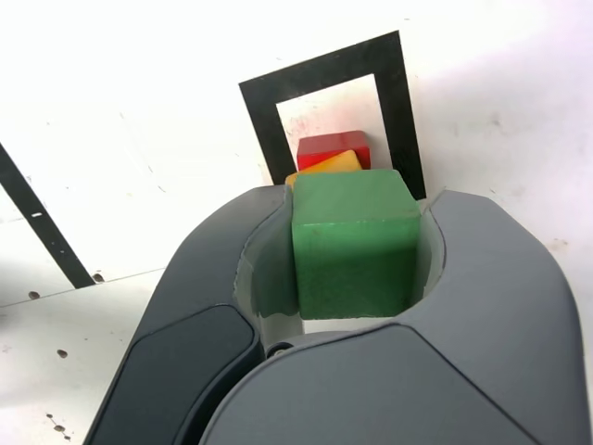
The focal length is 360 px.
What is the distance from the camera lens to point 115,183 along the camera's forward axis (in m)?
0.254

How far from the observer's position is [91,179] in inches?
10.00

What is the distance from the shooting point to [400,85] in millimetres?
216

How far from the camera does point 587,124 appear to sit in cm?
22.0

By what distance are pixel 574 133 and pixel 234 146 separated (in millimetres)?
214

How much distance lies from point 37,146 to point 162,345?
244mm

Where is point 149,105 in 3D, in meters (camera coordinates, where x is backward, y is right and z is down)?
(-0.229, -0.092, -0.075)

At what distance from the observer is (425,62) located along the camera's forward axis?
0.210m

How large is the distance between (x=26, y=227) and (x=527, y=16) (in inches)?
14.26

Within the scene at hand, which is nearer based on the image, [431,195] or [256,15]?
[256,15]

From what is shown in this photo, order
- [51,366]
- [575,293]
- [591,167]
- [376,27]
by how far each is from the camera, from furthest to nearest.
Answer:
[51,366], [575,293], [591,167], [376,27]

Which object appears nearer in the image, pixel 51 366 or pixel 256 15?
pixel 256 15

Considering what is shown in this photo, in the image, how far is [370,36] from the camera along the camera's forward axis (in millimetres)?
206

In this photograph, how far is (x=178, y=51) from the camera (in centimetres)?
21.4

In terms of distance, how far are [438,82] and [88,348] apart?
358mm

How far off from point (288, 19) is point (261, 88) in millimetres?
41

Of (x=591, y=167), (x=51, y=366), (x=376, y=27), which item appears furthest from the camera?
(x=51, y=366)

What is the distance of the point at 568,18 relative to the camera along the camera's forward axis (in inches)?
7.74

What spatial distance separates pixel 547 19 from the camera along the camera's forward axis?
0.647 ft

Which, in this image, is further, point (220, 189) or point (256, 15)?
point (220, 189)

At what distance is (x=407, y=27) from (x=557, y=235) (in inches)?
7.06

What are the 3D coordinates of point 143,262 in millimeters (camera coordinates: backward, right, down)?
(-283, -118, 31)

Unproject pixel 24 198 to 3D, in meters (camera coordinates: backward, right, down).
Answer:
(-0.264, -0.198, -0.018)
